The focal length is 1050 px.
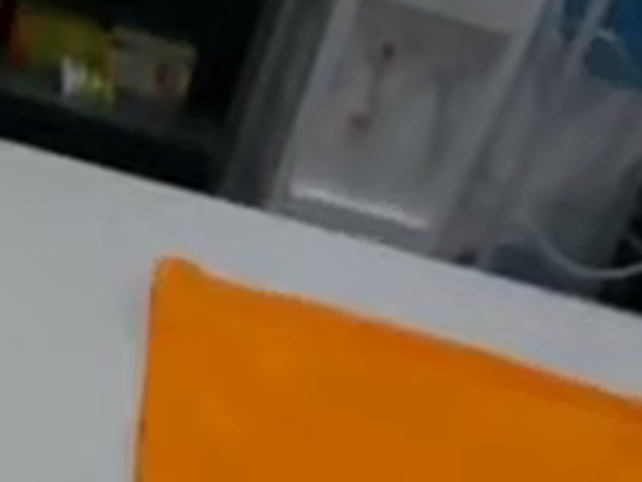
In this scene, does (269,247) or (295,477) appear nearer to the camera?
(295,477)

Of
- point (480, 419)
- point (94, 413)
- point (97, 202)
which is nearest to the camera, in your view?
point (94, 413)

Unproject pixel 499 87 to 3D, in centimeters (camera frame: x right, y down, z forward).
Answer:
(26.4, -22.8, 164.2)

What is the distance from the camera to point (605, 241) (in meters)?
2.162

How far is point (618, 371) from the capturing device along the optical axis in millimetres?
633

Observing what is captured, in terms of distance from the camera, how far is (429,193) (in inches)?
67.64

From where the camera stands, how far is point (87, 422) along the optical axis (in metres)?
0.412

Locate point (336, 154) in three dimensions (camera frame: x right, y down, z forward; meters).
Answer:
(0.020, -0.132, 1.669)

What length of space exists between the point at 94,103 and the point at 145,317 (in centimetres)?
122.3

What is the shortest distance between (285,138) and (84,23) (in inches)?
17.23

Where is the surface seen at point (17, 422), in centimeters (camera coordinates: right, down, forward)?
(-11.9, 7.1, 39.6)

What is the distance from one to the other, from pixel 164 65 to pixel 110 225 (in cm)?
127.9

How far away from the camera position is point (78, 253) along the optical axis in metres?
0.533

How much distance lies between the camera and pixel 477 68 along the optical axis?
162.8cm

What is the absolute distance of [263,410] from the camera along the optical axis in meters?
0.462

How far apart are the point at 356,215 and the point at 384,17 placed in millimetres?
317

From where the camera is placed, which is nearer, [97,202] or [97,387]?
[97,387]

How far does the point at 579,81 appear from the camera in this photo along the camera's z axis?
6.719 ft

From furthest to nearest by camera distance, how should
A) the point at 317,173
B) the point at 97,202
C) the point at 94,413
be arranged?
the point at 317,173 > the point at 97,202 > the point at 94,413

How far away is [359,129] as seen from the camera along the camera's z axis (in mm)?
1659

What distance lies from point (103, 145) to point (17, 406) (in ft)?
4.995

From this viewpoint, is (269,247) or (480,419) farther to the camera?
(269,247)

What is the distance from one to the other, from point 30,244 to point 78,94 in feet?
3.893
